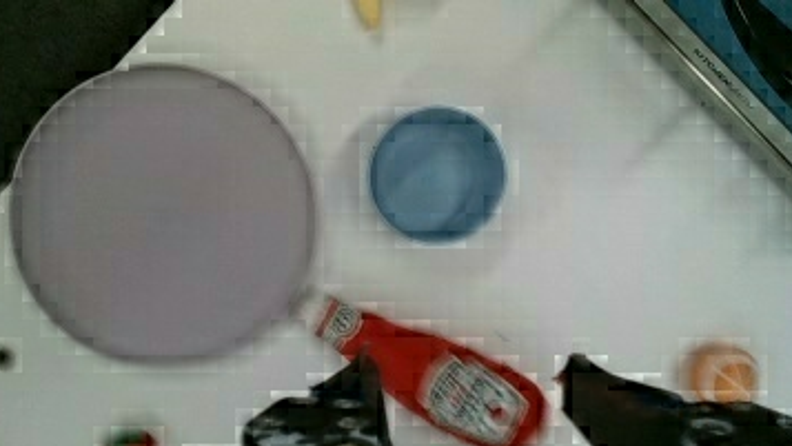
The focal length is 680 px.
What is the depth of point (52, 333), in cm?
56.9
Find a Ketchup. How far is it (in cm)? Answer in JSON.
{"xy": [478, 400], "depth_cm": 51.9}
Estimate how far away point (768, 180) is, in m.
0.60
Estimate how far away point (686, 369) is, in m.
0.59
